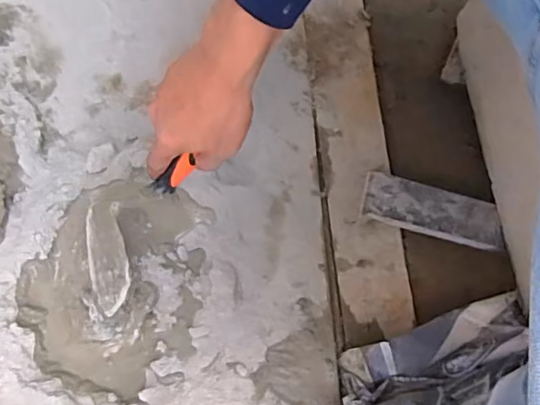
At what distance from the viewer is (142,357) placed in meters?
0.552

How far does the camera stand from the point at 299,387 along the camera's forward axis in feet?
1.846

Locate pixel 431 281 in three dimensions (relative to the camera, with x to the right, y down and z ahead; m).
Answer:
(0.182, 0.089, 0.604)

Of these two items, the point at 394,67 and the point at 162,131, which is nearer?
the point at 162,131

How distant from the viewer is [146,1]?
2.343 feet

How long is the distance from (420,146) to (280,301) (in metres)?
0.261

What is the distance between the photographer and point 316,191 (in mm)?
630

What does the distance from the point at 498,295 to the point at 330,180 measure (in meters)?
0.226

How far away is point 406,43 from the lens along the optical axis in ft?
2.295

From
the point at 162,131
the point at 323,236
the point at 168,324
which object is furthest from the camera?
the point at 323,236

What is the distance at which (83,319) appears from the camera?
1.862 feet

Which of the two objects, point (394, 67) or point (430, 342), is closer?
point (430, 342)

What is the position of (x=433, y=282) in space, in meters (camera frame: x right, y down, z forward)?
(0.185, 0.090, 0.604)

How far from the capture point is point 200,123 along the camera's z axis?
409 mm

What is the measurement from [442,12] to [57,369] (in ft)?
2.094

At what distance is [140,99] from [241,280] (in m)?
0.262

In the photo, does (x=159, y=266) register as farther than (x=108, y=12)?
No

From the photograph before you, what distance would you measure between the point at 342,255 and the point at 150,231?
218mm

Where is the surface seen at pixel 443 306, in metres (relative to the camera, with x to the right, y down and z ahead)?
(0.195, 0.117, 0.600)

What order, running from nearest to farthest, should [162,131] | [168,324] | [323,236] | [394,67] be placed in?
[162,131] → [168,324] → [323,236] → [394,67]

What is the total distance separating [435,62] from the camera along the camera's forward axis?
689 mm

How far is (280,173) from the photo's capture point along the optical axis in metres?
0.636

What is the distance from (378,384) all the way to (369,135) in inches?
11.40
